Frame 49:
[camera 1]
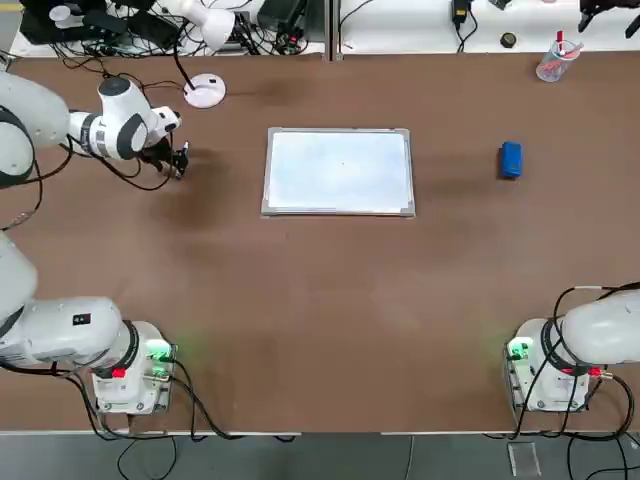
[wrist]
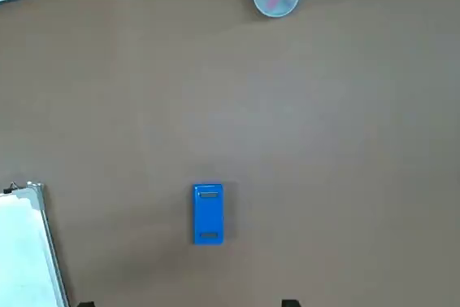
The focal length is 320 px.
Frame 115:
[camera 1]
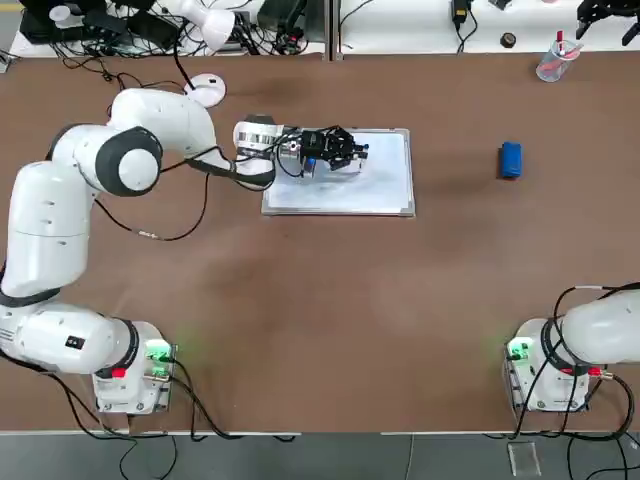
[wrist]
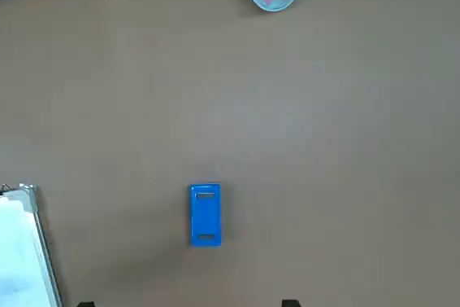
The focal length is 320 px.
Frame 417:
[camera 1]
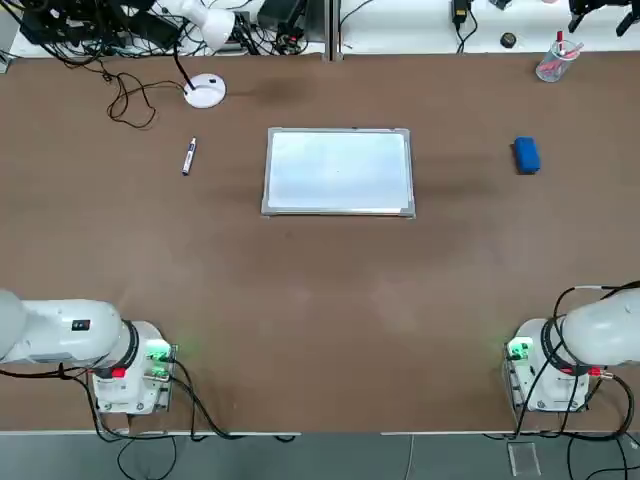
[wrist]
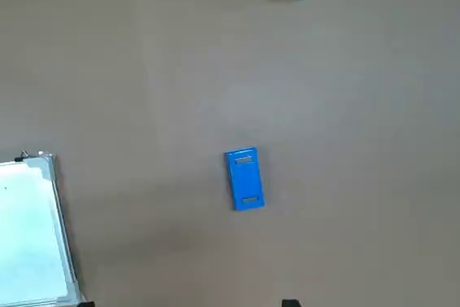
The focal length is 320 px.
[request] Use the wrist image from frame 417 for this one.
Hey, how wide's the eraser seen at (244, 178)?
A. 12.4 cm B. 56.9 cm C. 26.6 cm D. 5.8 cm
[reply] D. 5.8 cm
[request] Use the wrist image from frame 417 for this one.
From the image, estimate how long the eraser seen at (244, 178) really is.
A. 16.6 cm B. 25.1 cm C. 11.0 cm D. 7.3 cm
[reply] C. 11.0 cm
